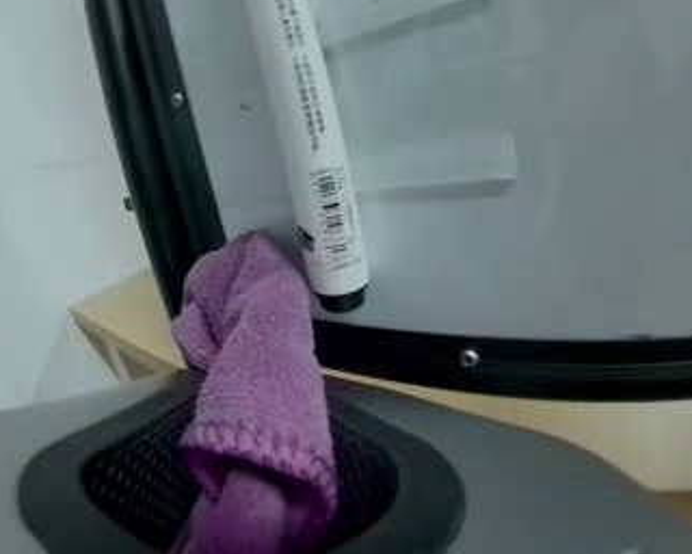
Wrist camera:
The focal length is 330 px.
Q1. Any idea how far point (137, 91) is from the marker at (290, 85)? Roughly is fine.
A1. 8 cm

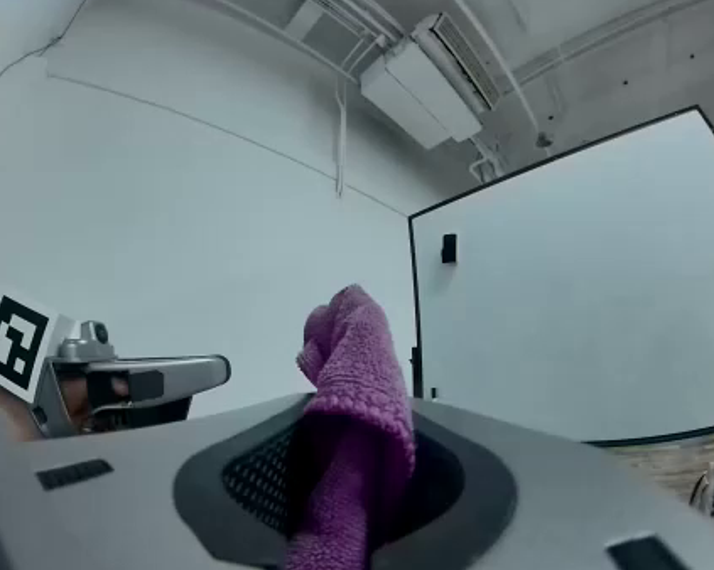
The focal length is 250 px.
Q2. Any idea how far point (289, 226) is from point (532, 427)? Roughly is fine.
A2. 125 cm

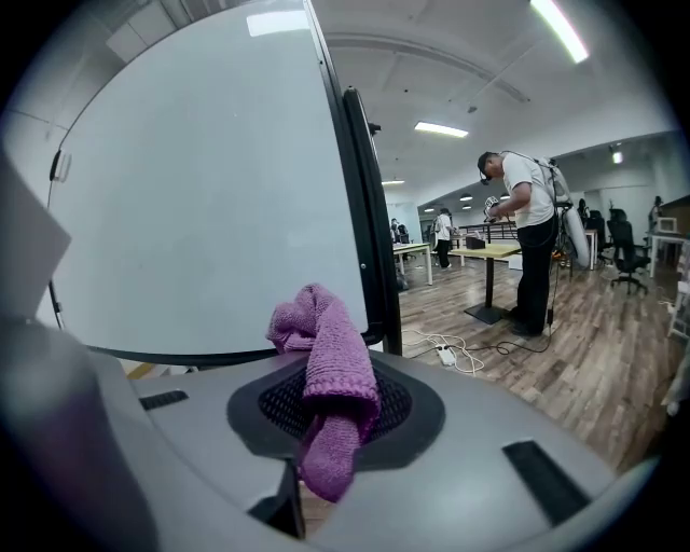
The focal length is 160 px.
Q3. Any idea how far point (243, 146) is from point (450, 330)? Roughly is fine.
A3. 181 cm

